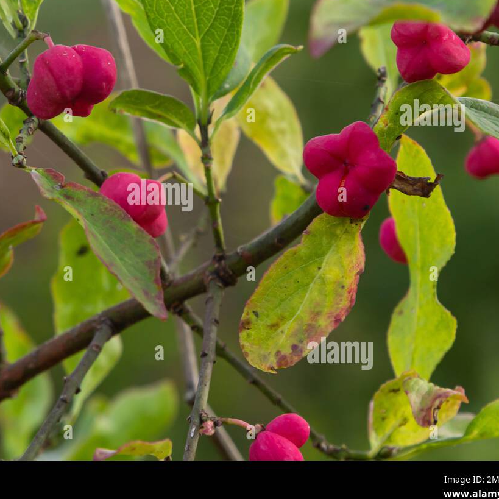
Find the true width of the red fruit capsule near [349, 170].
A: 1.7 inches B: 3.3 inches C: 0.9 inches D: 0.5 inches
D
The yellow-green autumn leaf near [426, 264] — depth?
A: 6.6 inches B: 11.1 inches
A
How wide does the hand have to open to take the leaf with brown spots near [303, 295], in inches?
0.5 inches.
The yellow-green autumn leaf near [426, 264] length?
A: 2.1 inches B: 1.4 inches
B
